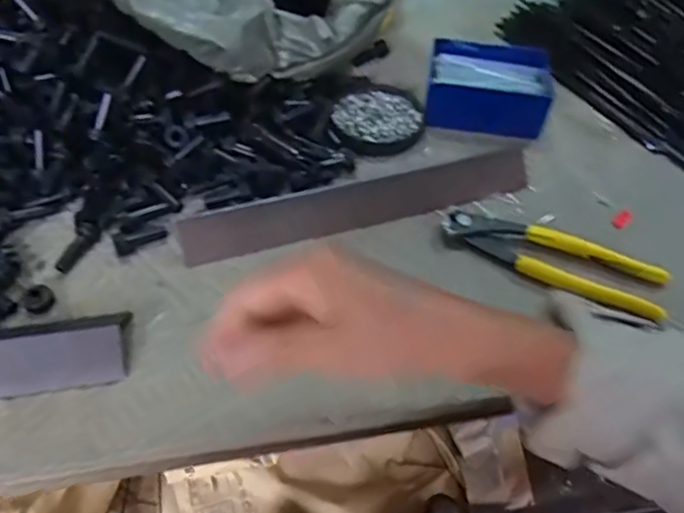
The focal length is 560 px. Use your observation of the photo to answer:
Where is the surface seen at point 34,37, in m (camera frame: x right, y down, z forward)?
(-0.251, -0.179, 0.458)

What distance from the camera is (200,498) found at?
94.9cm

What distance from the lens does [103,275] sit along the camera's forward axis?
0.397m

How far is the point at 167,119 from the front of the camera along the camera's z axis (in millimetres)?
465

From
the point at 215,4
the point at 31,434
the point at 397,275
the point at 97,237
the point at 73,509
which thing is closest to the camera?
the point at 397,275

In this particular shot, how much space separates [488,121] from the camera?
53.9cm

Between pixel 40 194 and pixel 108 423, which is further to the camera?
pixel 40 194

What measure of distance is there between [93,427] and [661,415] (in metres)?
0.298

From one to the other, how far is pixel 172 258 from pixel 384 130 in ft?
0.733

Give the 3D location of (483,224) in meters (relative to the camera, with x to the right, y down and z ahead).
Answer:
(0.110, -0.025, 0.435)

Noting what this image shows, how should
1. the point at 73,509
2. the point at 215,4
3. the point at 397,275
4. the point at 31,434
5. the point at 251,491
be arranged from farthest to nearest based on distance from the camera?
the point at 251,491 → the point at 73,509 → the point at 215,4 → the point at 31,434 → the point at 397,275

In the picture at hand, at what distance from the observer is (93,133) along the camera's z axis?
44.2cm

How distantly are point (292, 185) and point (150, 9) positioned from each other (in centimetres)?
17.6

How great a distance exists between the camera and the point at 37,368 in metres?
0.344

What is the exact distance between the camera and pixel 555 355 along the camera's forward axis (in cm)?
25.2

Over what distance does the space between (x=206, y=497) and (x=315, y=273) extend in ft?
2.760

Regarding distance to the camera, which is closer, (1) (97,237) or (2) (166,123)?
(1) (97,237)

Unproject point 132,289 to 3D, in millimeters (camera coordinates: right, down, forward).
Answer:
(-146, 23, 391)

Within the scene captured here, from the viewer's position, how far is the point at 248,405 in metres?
0.338

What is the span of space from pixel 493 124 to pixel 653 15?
0.203 m

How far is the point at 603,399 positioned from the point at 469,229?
203 millimetres

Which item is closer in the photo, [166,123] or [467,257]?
[467,257]

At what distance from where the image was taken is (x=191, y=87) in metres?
0.479
